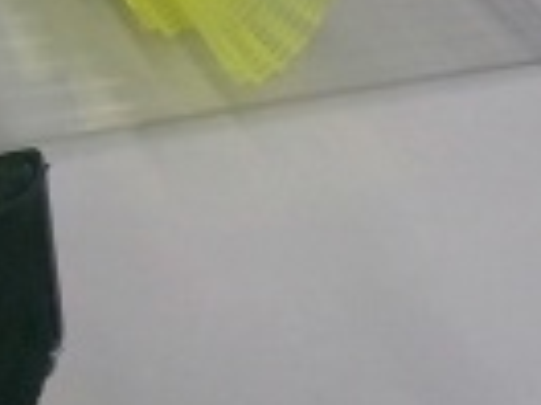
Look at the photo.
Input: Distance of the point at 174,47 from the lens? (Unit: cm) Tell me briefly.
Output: The camera sees the point at 174,47 at a depth of 23.5cm.
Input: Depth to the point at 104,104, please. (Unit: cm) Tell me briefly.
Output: From where the picture was taken, the point at 104,104 is about 24.3cm away.
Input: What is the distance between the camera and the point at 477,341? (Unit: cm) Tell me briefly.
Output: From where the picture was taken, the point at 477,341 is about 23.4cm away.
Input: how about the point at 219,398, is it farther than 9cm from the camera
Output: Yep.
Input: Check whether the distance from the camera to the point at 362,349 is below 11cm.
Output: Nope.
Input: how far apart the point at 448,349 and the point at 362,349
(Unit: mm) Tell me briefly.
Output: The Euclidean distance from the point at 448,349 to the point at 362,349 measures 24mm.
